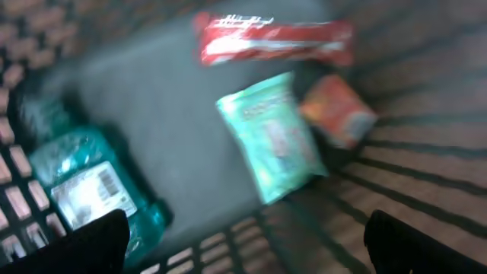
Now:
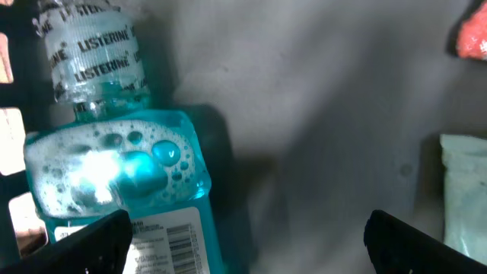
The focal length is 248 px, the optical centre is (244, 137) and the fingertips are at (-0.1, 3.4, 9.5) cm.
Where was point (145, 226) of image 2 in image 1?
[87, 175]
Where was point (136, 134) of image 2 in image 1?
[71, 138]
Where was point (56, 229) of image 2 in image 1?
[51, 192]
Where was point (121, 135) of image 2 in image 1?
[68, 142]
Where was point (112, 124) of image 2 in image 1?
[63, 139]
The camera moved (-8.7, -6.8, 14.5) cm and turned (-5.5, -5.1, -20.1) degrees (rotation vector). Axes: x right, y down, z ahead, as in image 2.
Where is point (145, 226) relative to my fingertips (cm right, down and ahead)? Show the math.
Same point in image 1: (87, 175)
Lens distortion: small
Corrected for the turn = (87, 175) rotated by (5.5, 5.1, 20.1) degrees = (117, 101)
Shift in y = 101 − 226 = -125 px
Pixels from centre = 101 − 137 = -36 px
Depth = (focal length × move down − pixels from centre × move ahead) / shift = (248 × (-6.8) − (-36) × 14.5) / (-125) = (-1686.4 − (-522)) / (-125) = -1164.4 / (-125) = 9.3 cm
Right of the camera = (x − centre x) × depth / focal length = (145 − 244) × 9.3 / 248 = -3.7 cm
Down from the camera = (y − centre y) × depth / focal length = (226 − 137) × 9.3 / 248 = 3.3 cm
Offset = (right, down, depth) − fingertips = (-3.7, 3.3, 9.3) − (-0.1, 3.4, 9.5) = (-3.6, -0.1, -0.2) cm
Would the fingertips close on that exact spot? maybe
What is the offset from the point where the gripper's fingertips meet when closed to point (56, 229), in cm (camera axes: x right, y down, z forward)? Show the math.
Same point in image 1: (51, 192)
Lens distortion: small
Corrected for the turn = (51, 192) rotated by (5.5, 5.1, 20.1) degrees = (82, 104)
Shift in y = 104 − 229 = -125 px
Pixels from centre = 104 − 137 = -33 px
Depth = (focal length × move down − pixels from centre × move ahead) / shift = (248 × (-6.8) − (-33) × 14.5) / (-125) = (-1686.4 − (-478.5)) / (-125) = -1207.9 / (-125) = 9.7 cm
Right of the camera ≈ -7.5 cm
Down from the camera ≈ 3.6 cm
Offset = (right, down, depth) − fingertips = (-7.5, 3.6, 9.7) − (-0.1, 3.4, 9.5) = (-7.4, 0.2, 0.2) cm
Would the fingertips close on that exact spot? no
